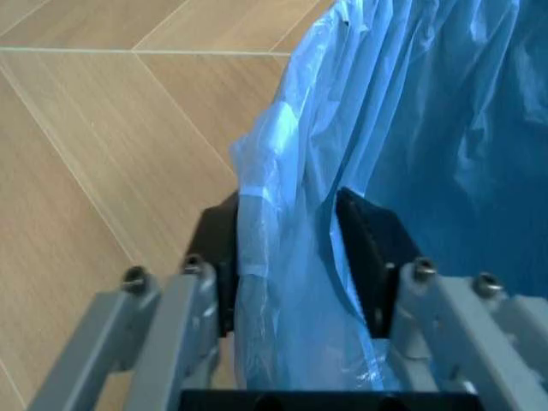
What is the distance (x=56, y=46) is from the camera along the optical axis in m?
0.396

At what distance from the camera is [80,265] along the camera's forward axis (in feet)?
1.044

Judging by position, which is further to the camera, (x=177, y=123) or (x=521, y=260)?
(x=177, y=123)

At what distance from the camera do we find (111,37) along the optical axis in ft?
1.330

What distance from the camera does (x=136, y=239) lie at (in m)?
0.330

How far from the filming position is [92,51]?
397mm

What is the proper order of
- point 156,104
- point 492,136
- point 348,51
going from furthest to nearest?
point 156,104
point 492,136
point 348,51

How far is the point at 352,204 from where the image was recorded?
12.5cm

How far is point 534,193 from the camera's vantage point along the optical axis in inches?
7.08

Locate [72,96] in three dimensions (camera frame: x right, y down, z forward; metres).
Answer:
(-0.273, -0.113, 0.376)

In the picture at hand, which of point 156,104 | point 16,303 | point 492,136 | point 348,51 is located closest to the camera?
point 348,51

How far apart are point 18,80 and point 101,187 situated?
0.179m

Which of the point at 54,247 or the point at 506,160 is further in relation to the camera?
the point at 54,247

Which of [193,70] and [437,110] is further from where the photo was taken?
[193,70]

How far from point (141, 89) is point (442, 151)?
36.9cm

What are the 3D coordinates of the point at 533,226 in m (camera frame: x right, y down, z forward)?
(0.177, 0.010, 0.186)

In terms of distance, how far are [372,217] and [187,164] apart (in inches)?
11.35

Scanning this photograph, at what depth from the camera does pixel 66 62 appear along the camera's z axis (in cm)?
38.9

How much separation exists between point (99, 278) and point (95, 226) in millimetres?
49

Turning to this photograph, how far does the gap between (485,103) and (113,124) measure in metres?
0.399

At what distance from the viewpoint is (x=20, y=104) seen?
368 mm

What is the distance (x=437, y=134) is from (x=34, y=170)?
17.37 inches

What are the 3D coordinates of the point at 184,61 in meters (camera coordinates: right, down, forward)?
(-0.126, -0.158, 0.400)
